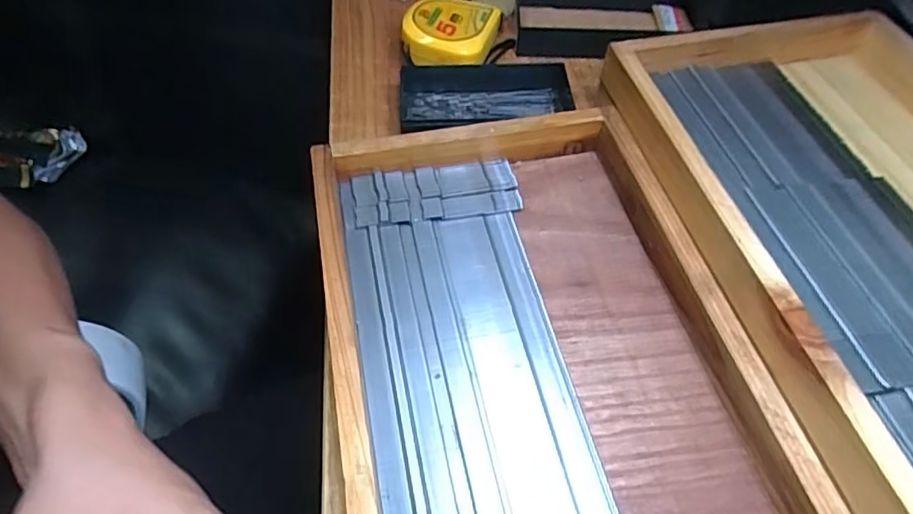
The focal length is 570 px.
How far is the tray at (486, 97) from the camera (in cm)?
41.6
